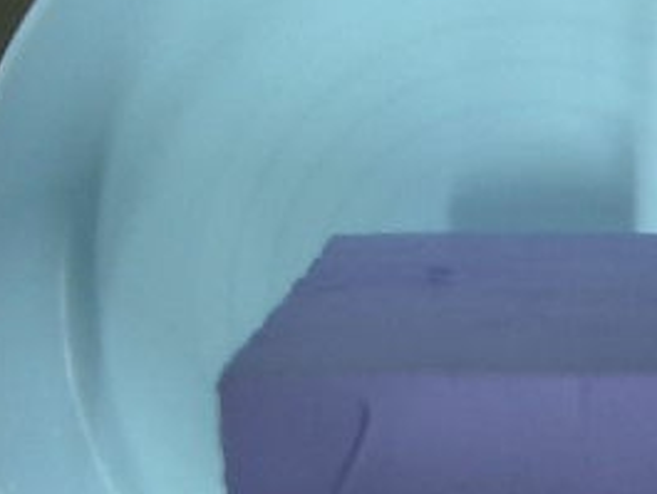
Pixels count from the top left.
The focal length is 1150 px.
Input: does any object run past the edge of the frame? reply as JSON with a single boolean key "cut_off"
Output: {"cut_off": true}
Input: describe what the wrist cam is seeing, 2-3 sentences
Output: A purple block with an angled corner fills the lower right of the view. Behind it is a pale blue, round, dish-like surface with a curved rim on the left and faint concentric rings. The image is a bit blurry, and a darker shadowy patch shows on the blue surface just above the block.
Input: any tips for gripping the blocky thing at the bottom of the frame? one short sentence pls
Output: Close on its flat, parallel faces rather than the slanted corner, so the grip doesn't slip.
Input: Hey, which is nearer the camera, the spot at pixel column 507, row 420 or the pale blue plate at column 251, row 286?
Output: Pretty sure it's the spot at pixel column 507, row 420.
